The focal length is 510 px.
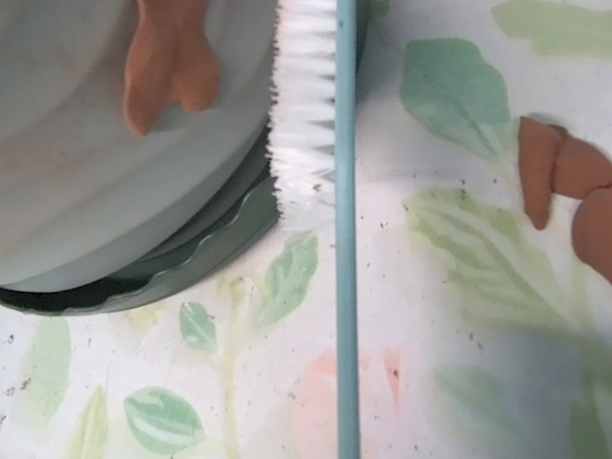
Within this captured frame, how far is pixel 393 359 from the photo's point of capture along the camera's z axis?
0.15 metres

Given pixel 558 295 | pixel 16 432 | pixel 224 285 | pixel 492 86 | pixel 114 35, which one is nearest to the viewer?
pixel 114 35

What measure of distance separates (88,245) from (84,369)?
0.08 m

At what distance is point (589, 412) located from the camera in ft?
0.41

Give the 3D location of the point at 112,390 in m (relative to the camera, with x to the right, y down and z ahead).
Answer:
(-0.072, 0.057, 0.198)

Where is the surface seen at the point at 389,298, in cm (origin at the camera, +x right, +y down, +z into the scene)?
(2.6, 2.0, 15.7)

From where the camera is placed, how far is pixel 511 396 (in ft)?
0.44

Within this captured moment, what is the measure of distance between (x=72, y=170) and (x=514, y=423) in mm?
128

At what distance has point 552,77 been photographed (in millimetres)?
152

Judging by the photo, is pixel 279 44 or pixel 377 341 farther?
pixel 377 341

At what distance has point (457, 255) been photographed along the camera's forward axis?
0.15 meters

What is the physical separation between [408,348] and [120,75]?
10.4cm

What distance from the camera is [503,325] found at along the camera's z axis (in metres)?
0.14

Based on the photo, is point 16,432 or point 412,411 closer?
point 412,411

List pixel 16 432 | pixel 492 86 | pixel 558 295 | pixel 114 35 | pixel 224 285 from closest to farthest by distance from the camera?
pixel 114 35
pixel 558 295
pixel 492 86
pixel 224 285
pixel 16 432

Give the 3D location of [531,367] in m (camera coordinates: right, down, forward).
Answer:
(0.061, 0.034, 0.135)

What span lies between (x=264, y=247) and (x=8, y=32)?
101mm

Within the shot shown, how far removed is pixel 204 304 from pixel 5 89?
0.329 ft

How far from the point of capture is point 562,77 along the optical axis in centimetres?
15.1

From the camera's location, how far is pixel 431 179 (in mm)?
161

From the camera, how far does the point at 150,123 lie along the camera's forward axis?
0.422ft

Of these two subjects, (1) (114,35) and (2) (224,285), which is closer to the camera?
(1) (114,35)
